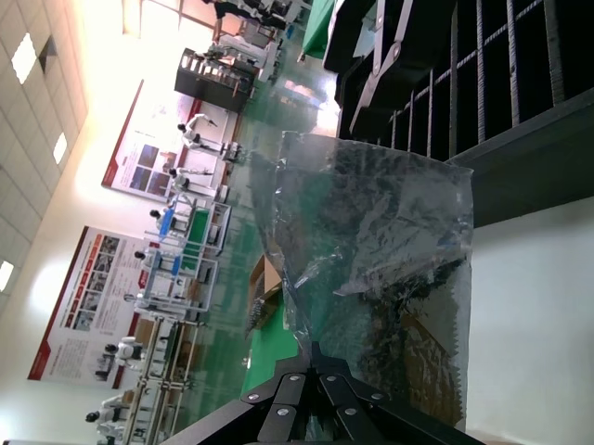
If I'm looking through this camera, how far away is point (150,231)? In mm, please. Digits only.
7364
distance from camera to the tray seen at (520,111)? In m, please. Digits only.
0.337
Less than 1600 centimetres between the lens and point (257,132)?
Yes.
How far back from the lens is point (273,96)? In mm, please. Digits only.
6086
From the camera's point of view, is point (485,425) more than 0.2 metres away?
Yes.
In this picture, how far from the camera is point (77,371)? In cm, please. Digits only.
646.8
